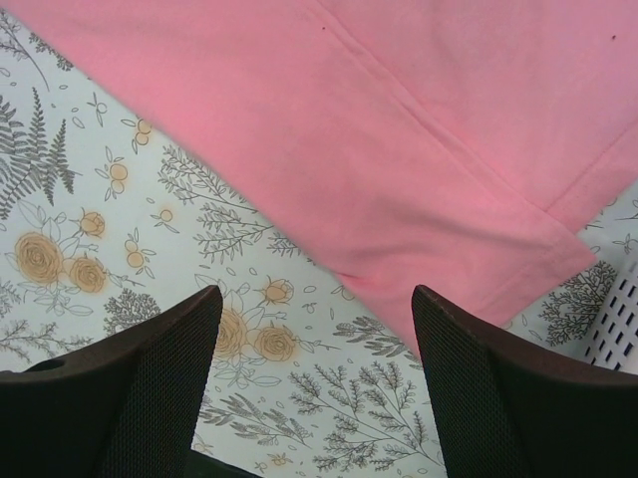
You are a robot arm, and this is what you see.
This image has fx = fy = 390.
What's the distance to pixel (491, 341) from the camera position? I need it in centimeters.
9
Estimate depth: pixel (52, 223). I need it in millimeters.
278
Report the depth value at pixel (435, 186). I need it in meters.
0.23
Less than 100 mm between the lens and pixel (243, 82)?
no
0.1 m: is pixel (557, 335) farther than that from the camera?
yes
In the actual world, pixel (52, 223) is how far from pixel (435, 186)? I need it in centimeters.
26
